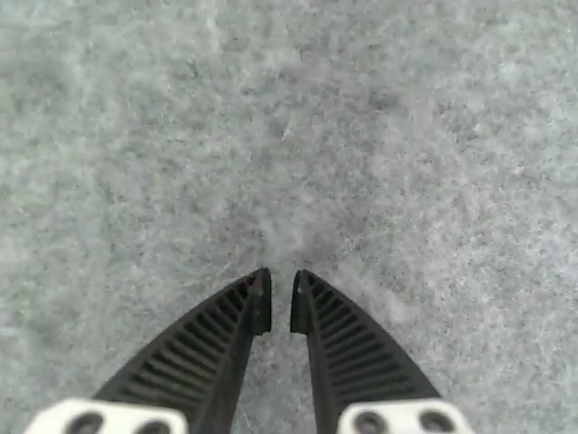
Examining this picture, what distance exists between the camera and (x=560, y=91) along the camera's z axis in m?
0.157

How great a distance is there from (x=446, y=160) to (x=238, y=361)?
0.327ft

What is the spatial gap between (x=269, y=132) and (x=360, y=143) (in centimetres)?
3.2

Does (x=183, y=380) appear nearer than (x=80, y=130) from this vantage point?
Yes

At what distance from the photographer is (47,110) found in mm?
127

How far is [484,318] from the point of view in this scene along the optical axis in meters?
0.144

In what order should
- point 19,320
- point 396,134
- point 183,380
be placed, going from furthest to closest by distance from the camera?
point 396,134, point 19,320, point 183,380

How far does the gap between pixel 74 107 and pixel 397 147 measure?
0.351 feet

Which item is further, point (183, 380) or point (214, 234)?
point (214, 234)

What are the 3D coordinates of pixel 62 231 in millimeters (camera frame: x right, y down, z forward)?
(-72, 4, 125)

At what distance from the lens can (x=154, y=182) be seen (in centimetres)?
13.0

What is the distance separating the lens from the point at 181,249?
0.426 ft

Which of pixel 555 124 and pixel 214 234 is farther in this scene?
pixel 555 124

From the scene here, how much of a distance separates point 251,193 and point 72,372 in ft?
0.250

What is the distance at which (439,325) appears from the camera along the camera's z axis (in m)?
0.141

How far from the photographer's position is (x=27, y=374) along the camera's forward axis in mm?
121

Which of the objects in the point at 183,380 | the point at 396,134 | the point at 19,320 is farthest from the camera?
the point at 396,134

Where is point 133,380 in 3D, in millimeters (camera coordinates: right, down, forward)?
(-34, 33, 84)

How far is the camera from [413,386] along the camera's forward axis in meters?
0.084

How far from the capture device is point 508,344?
14.5 centimetres

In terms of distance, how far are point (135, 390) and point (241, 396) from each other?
56 mm

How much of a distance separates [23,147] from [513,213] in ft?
0.546

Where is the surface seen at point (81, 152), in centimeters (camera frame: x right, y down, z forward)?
(-6.8, -2.0, 12.8)
